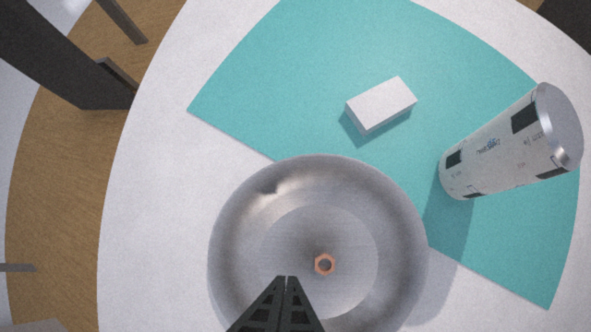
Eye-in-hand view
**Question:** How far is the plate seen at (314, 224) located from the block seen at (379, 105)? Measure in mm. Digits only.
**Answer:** 121

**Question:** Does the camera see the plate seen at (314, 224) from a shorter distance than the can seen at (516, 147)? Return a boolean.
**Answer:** false

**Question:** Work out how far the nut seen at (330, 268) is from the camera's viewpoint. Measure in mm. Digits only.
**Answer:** 174

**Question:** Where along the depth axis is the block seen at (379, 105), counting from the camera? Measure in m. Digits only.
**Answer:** 0.198

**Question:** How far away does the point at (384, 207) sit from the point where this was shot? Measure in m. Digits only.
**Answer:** 0.179

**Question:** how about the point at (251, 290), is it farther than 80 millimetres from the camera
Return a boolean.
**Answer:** true

